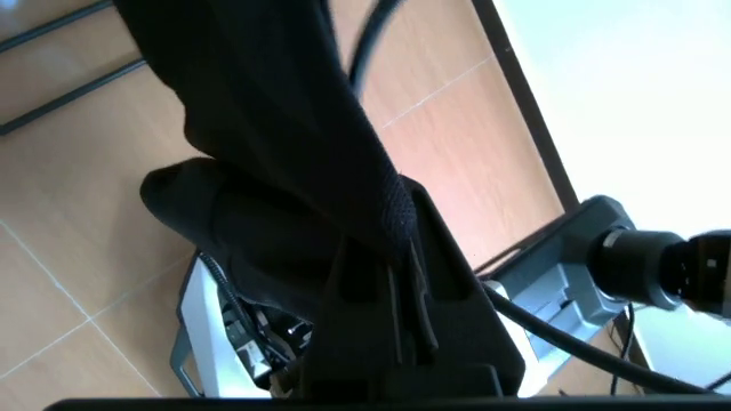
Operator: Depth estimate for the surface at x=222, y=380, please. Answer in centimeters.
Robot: Approximately 90.6 centimeters
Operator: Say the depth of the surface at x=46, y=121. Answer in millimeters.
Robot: Approximately 965 millimeters
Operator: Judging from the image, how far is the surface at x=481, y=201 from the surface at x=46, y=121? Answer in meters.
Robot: Approximately 1.416 meters
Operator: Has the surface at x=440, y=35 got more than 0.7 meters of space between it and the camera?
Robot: Yes
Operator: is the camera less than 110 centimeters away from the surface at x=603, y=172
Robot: No
